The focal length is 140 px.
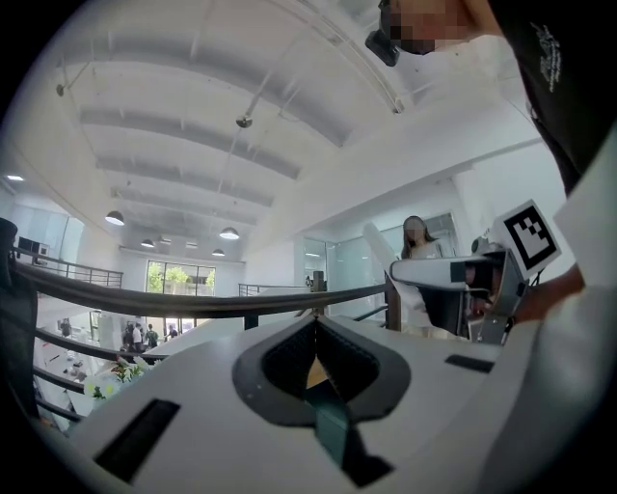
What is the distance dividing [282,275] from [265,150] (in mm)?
3185

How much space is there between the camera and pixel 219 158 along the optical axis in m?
2.781

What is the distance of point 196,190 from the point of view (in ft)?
11.417

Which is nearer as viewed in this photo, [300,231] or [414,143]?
[414,143]

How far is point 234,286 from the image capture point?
6.022 metres

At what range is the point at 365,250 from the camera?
162.10 inches

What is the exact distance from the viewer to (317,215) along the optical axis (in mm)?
2794

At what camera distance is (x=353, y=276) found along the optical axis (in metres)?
4.339

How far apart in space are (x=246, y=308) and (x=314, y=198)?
2.749 metres

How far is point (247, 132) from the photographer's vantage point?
7.586 ft

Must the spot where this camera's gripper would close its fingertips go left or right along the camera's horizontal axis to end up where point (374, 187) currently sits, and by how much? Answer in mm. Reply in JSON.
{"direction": "right", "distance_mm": 900}

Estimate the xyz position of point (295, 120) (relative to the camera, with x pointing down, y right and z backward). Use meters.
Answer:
(-2.050, -0.257, -1.933)

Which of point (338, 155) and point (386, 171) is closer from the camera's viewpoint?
point (386, 171)

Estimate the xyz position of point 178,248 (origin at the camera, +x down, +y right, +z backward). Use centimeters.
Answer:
(10.1, -542.3, -477.2)

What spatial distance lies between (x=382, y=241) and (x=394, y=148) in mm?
2349

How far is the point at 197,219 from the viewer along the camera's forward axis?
4.885 metres

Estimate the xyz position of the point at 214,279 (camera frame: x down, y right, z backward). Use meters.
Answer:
(1.466, -4.247, -5.645)

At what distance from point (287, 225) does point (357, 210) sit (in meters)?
1.883

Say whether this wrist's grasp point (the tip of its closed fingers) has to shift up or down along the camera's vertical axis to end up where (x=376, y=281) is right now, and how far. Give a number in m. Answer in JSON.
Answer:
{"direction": "down", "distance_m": 0.913}

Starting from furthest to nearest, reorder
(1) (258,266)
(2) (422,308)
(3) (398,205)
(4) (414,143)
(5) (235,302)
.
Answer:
1. (1) (258,266)
2. (3) (398,205)
3. (4) (414,143)
4. (5) (235,302)
5. (2) (422,308)

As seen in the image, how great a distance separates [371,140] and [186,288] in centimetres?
799.2

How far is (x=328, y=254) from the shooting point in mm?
4771

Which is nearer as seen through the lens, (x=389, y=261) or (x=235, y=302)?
(x=389, y=261)

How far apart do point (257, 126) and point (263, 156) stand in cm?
80.2

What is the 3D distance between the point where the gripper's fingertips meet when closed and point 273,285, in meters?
4.567

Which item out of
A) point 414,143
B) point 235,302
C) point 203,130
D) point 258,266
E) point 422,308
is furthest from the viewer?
point 258,266

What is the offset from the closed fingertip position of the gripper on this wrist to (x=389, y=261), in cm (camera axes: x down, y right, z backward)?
(-3.2, 9.5, -6.7)
